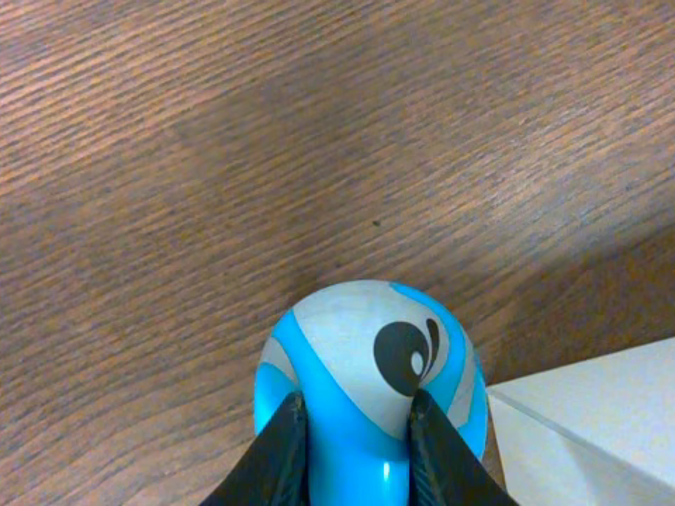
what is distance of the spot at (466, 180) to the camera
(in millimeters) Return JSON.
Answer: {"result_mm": 145}
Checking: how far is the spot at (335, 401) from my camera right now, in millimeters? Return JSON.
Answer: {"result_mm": 85}
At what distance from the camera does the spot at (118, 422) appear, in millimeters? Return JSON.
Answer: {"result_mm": 130}
